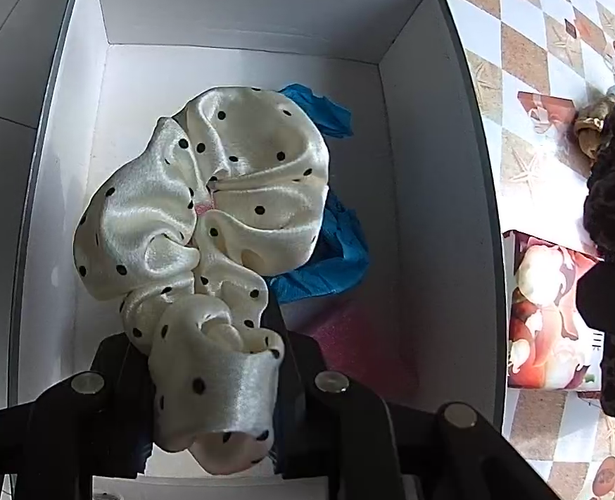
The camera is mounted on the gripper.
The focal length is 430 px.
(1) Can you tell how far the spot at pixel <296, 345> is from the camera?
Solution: roughly 3.9in
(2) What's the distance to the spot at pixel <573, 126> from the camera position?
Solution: roughly 14.5in
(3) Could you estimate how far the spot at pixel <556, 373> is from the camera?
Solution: roughly 9.3in
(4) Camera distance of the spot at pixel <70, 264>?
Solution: roughly 8.0in
